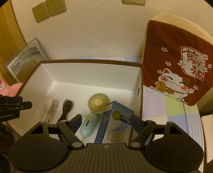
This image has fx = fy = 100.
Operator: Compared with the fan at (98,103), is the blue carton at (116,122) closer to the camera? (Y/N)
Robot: Y.
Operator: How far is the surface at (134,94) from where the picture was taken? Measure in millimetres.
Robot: 308
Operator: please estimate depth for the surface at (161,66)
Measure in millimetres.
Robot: 232
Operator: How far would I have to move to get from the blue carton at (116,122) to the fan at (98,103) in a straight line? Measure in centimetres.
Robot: 8.0
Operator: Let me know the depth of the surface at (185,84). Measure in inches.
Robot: 8.6
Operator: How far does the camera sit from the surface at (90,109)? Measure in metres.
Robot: 0.259
